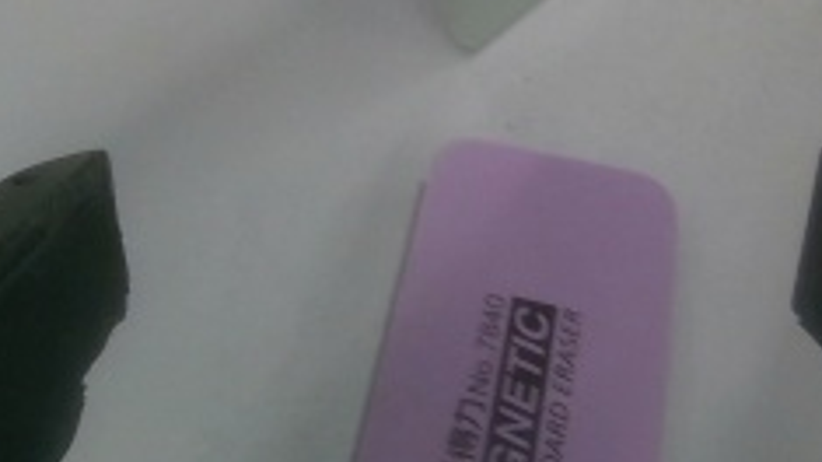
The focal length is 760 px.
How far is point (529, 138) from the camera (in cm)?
19.1
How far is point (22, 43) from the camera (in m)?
0.210
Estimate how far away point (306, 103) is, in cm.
19.8
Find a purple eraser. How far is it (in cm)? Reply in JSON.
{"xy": [512, 439], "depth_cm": 12.9}
